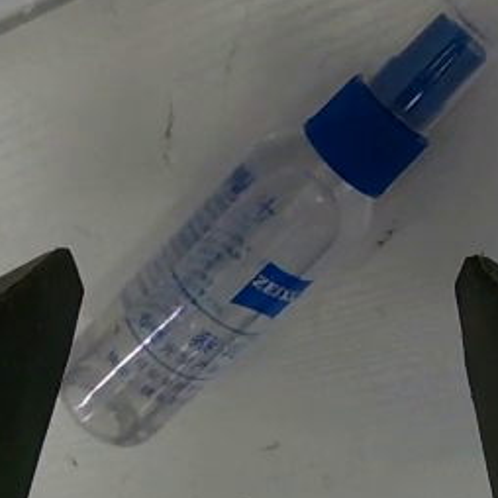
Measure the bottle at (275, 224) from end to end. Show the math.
Physical size ~ 13.0 cm
Opposite edges: (73, 414), (476, 36)
Size in the image = sqrt((476 - 73)**2 + (414 - 36)**2) = 553 px
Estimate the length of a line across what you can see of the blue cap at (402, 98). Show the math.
Physical size ~ 3.9 cm
Opposite edges: (333, 168), (469, 32)
Size in the image = sqrt((469 - 333)**2 + (168 - 32)**2) = 192 px
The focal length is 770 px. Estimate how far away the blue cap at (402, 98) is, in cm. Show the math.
Depth = focal length * physical size / size in the image = 770 * 3.9 / 192 = 15.6 cm
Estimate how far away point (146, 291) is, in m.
0.18
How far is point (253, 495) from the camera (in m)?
0.22
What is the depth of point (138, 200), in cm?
19.8
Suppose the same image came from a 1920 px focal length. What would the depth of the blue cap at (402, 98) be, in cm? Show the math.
Depth = focal length * physical size / size in the image = 1920 * 3.9 / 192 = 39.0 cm
